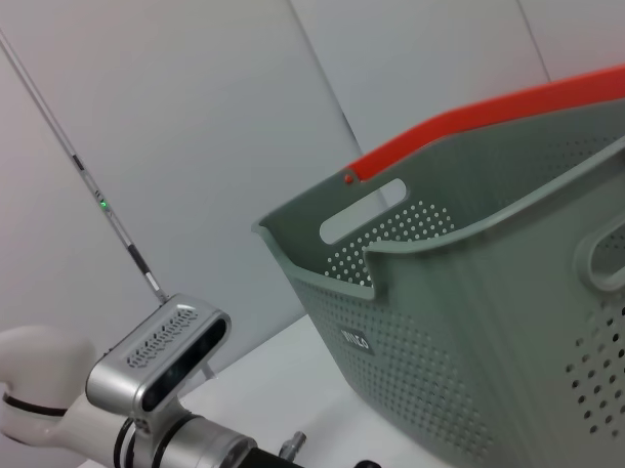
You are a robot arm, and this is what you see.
The estimated depth of the bin at pixel (481, 323) from the camera is 33 centimeters.
Looking at pixel (259, 204) and pixel (380, 5), what sits nearer the lens is pixel (380, 5).
From the lens, pixel (149, 448) is about 39 centimeters away.
Measured point to point, pixel (163, 248) and the bin at pixel (481, 323) are 60 centimeters apart.
Pixel (163, 248) sits 85 centimeters from the camera.
As the crow flies, pixel (149, 448) to pixel (461, 198) is 43 centimeters.
